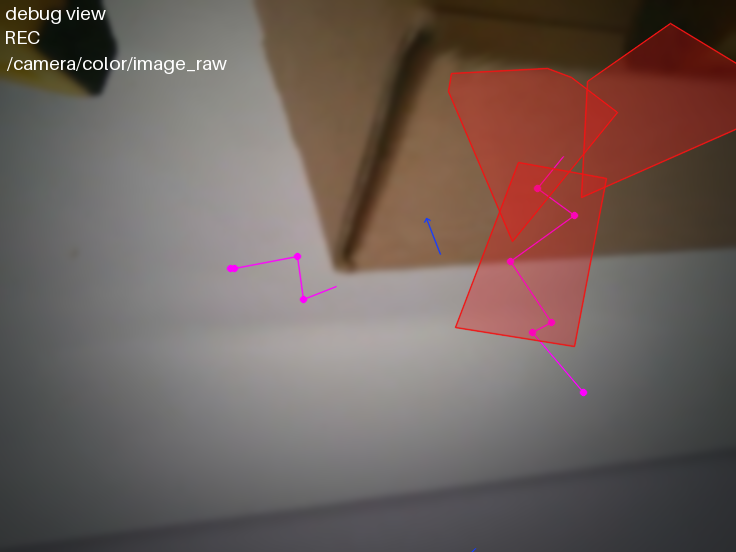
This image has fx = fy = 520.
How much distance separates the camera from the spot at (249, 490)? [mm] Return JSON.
{"answer_mm": 439}

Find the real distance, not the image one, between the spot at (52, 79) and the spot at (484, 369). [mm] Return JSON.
{"answer_mm": 393}

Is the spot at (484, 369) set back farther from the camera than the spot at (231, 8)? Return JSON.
{"answer": true}

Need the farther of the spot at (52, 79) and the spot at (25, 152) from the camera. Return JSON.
{"answer": "spot at (25, 152)"}

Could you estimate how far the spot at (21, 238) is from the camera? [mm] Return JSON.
{"answer_mm": 275}

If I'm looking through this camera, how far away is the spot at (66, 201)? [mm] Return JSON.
{"answer_mm": 269}

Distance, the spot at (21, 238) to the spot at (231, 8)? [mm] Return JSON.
{"answer_mm": 165}

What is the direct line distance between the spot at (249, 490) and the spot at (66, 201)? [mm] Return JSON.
{"answer_mm": 284}

